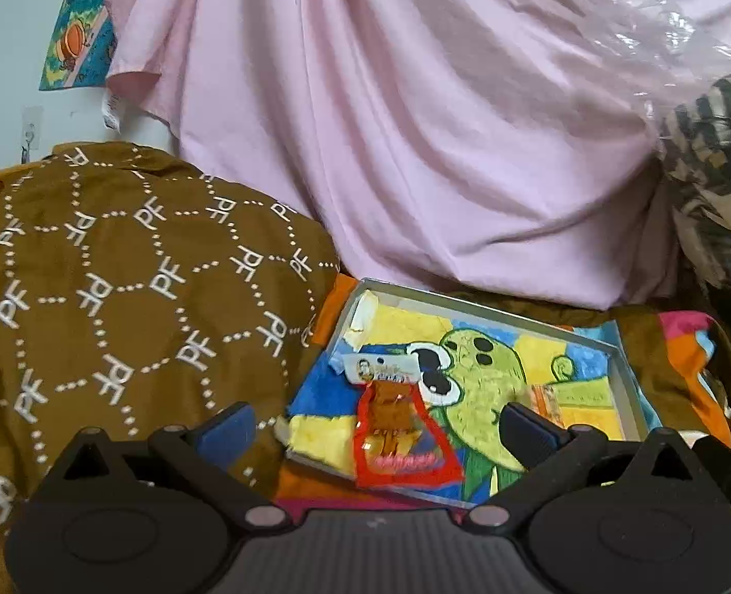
- How far is the point at (691, 238) to the point at (61, 333)? (Unit: m) Tell me briefly.
- My estimate is 0.751 m.
- How distant is the point at (577, 313) from the point at (610, 275)? (Unit: m) Tell me briefly.
- That's roughly 0.095 m.
- What's the range from the camera to the point at (241, 134)? (Unit: m) Tell me briefly.
- It's 0.434 m away.
- how far away is the point at (205, 485) from the point at (241, 134)
(Unit: m) Tell me briefly.
- ~0.459 m
- Is the point at (61, 333) less than 0.1 m away from where the picture was taken?
- No.
- For this image, determine the depth of the point at (610, 275). (Unit: m) Tell me briefly.
- The depth is 0.531 m.
- Which one is less deep in the scene, the point at (362, 376) or the point at (577, 313)? Tell me briefly.
- Should be the point at (362, 376).
- Guess how far the point at (205, 485) is from the lens. (Unit: m) Tell me briefly.
- Maybe 0.067 m.
